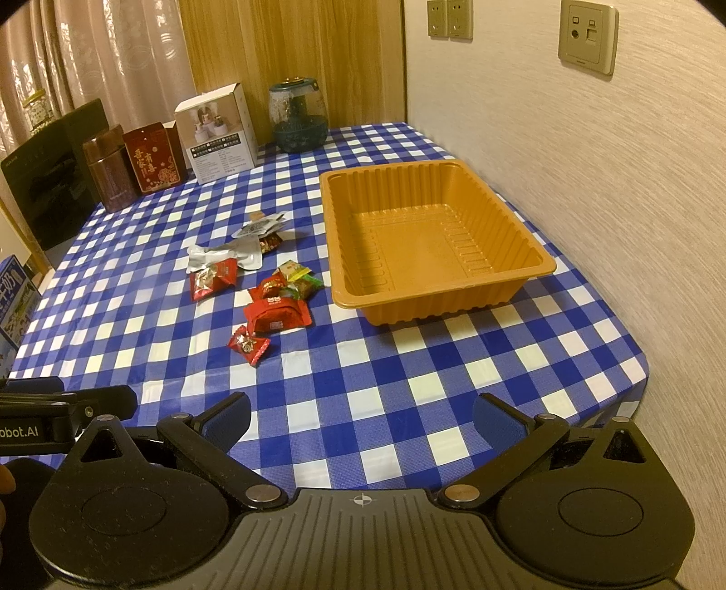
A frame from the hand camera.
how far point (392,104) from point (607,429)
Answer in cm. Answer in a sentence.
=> My estimate is 90.5 centimetres.
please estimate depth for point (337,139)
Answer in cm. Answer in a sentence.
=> It's roughly 73.4 centimetres from the lens.
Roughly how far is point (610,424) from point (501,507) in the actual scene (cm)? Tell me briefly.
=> Roughly 4.7 centimetres.
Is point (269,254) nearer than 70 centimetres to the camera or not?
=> yes
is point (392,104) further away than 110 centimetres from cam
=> no
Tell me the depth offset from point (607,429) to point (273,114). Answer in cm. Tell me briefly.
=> Approximately 55.5 centimetres.
